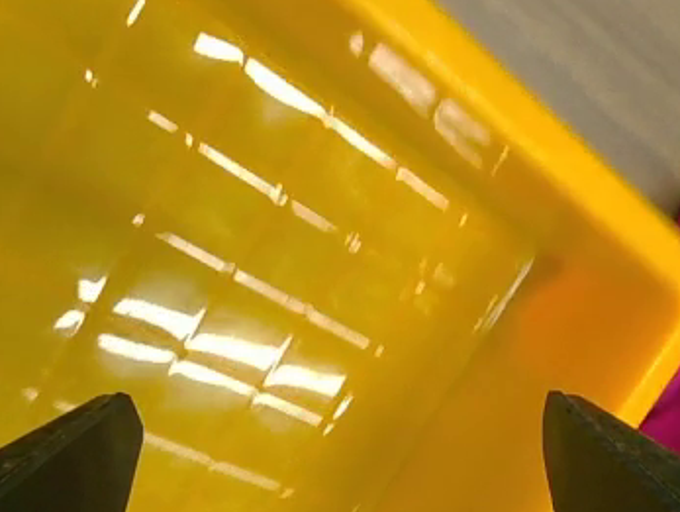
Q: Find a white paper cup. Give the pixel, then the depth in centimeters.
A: I can't see the white paper cup here.
Q: Where in the image do you see any tray wall, and how far from the camera (in centimeters)?
A: (522, 201), 20 centimetres
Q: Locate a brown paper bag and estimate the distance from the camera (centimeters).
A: I can't spot any brown paper bag.
